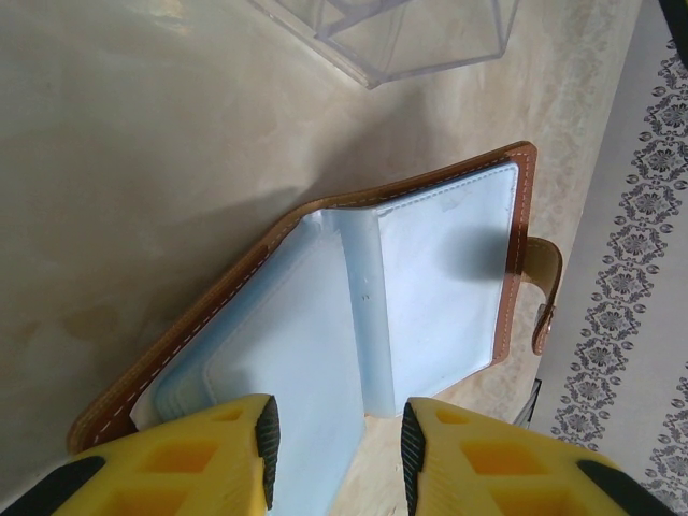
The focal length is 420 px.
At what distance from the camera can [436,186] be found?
12.3cm

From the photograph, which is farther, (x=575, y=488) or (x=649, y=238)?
(x=649, y=238)

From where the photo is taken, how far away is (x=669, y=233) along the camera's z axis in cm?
57.9

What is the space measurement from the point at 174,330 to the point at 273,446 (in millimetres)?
34

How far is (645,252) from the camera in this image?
59.7 cm

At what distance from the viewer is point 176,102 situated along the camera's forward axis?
0.277ft

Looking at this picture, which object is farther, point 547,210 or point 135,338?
point 547,210

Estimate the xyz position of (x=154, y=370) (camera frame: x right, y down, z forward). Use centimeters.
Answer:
(-3.8, 2.3, 8.8)

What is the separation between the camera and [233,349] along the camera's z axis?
0.321ft

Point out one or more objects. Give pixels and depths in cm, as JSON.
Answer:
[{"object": "card holder", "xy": [441, 269], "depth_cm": 13.7}]

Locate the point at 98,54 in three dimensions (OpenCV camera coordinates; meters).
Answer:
(-0.041, -0.035, 0.071)

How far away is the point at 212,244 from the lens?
0.330ft

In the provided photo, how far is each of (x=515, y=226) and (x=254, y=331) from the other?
98 mm

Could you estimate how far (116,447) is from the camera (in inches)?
2.61

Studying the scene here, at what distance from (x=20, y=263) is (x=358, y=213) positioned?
0.247ft

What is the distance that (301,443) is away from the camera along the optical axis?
127 mm

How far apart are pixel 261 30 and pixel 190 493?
0.304 feet

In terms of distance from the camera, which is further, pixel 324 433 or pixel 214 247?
pixel 324 433
